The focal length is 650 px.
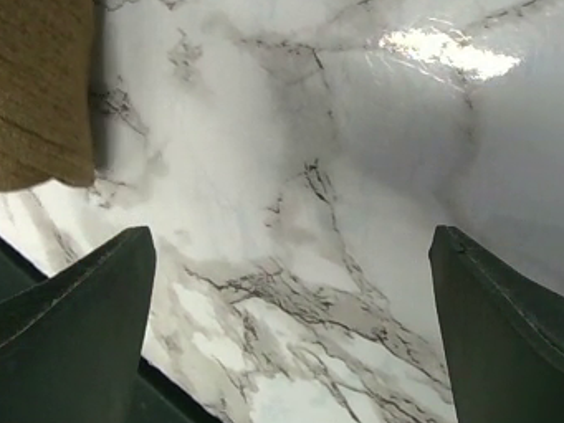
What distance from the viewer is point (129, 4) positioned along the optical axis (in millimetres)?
218

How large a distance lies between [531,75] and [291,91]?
0.070 meters

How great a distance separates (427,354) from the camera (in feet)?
0.609

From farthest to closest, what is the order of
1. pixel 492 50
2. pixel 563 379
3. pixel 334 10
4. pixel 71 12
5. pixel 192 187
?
pixel 192 187, pixel 71 12, pixel 334 10, pixel 492 50, pixel 563 379

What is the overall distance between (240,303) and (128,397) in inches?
3.98

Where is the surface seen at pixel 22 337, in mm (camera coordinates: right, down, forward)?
(-34, 17, 89)

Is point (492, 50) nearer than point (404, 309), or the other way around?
point (492, 50)

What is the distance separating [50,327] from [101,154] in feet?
0.568

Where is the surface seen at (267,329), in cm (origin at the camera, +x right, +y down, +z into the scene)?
(-0.5, 4.0, 22.9)

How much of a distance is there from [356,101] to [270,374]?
0.111m

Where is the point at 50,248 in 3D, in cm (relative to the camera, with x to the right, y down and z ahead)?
(-10.9, 1.7, 31.4)

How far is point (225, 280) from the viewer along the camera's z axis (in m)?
0.235

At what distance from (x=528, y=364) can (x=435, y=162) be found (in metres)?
0.087

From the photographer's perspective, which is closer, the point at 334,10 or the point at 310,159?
the point at 334,10

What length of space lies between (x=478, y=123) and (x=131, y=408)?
23.3cm

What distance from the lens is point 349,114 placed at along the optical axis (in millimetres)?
174

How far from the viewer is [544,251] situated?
15.1cm

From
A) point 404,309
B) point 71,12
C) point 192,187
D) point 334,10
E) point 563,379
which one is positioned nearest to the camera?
point 563,379

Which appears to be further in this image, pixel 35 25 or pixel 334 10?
pixel 35 25

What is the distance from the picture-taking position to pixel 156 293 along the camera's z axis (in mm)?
267

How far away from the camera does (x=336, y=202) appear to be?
188mm

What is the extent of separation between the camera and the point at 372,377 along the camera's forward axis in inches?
7.99

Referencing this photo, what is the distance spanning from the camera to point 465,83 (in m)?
0.149
